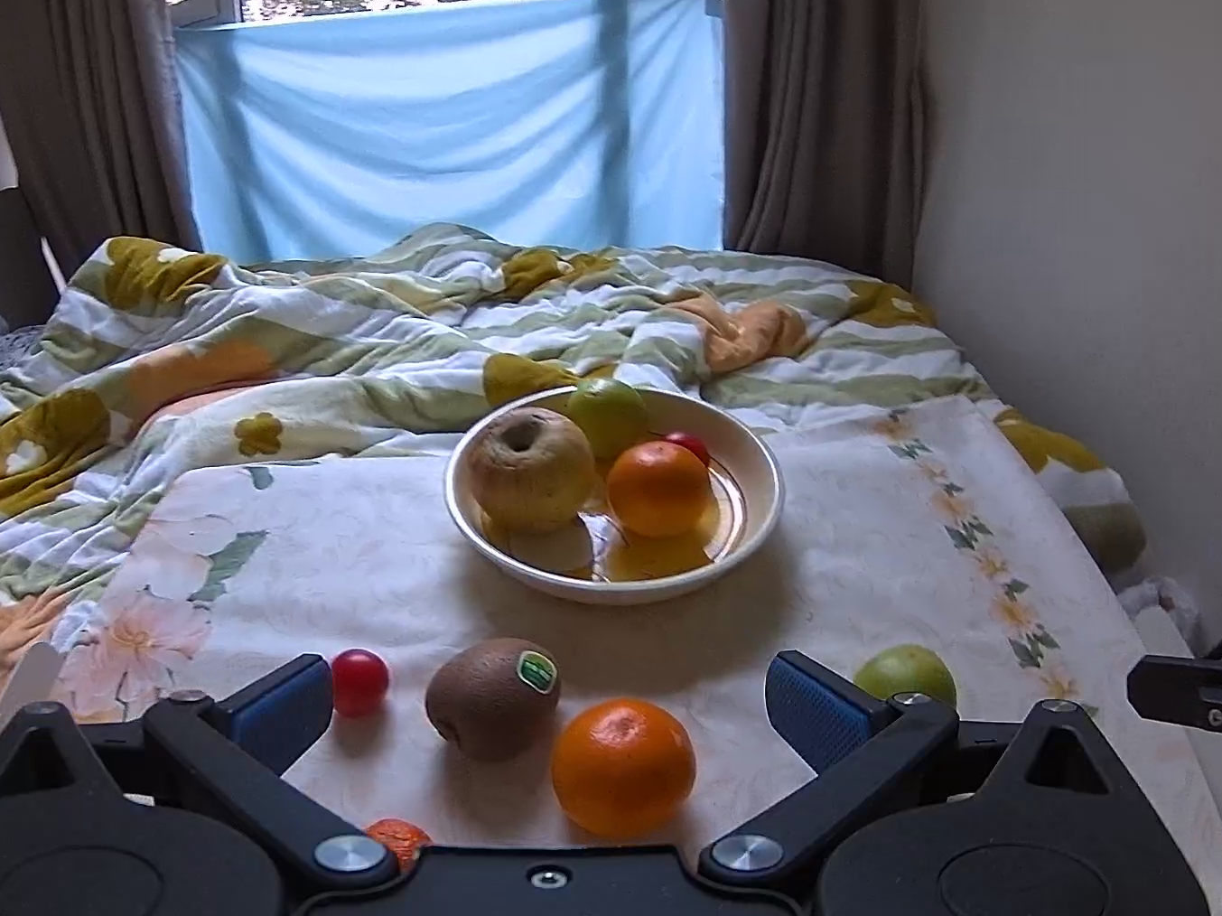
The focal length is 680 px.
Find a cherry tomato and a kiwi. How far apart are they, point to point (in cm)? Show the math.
Cherry tomato: pixel (360, 682), depth ≈ 29.2 cm
Kiwi: pixel (493, 697), depth ≈ 26.5 cm
Gap across the image ≈ 6.3 cm
Depth gap = 29.2 - 26.5 = 2.7 cm
Distance = sqrt(gap across the image^2 + depth gap^2) = sqrt(6.3^2 + 2.7^2) = 6.9 cm
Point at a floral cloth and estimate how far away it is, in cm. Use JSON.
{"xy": [866, 526], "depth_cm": 38.7}
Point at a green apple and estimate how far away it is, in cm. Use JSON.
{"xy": [609, 415], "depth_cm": 41.3}
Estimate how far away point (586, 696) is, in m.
0.306
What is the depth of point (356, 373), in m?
0.935
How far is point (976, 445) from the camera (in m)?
0.438
